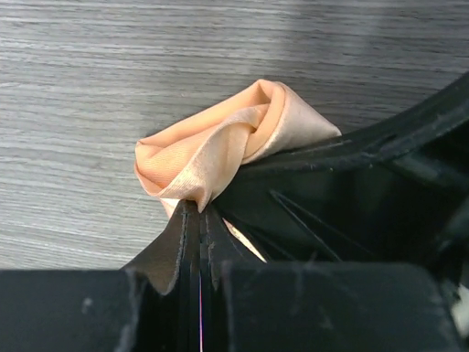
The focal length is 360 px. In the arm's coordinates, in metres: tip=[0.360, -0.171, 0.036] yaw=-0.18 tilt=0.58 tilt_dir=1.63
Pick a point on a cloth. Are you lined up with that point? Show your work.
Cloth: pixel (190, 161)
Going straight down, the gripper lands at: (205, 192)
Error right in the picture: about -0.002 m
Error up in the picture: about 0.025 m
Picture right, in the arm's axes = (cos(yaw), sin(yaw)) = (cos(-0.18), sin(-0.18)) = (0.984, -0.179)
Picture up, in the arm's axes = (-sin(yaw), cos(yaw)) = (0.179, 0.984)
Move = error right * picture right + error up * picture up = -0.002 * (0.984, -0.179) + 0.025 * (0.179, 0.984) = (0.003, 0.025) m
Target = tip + move = (0.360, -0.171) + (0.003, 0.025) = (0.363, -0.146) m
Distance to move = sqrt(0.003^2 + 0.025^2) = 0.025 m
Lined up (within 0.02 m)? 0.025 >= 0.02, so no
